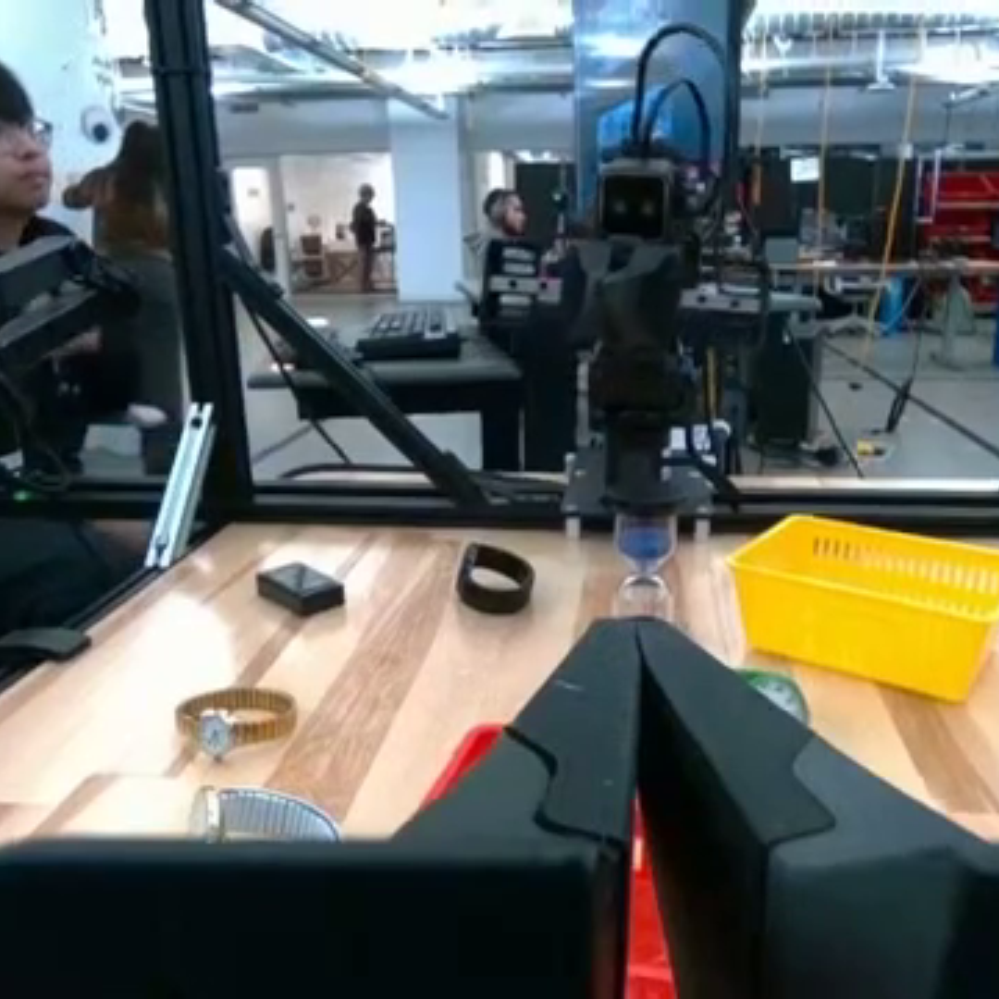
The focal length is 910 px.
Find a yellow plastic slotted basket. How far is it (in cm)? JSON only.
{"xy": [875, 606], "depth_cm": 49.0}
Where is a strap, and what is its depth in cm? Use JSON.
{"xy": [487, 598], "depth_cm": 60.9}
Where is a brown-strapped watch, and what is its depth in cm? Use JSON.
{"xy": [209, 722], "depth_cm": 44.1}
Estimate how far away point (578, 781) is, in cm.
6.6
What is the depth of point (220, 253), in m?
0.729
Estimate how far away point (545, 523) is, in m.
0.771
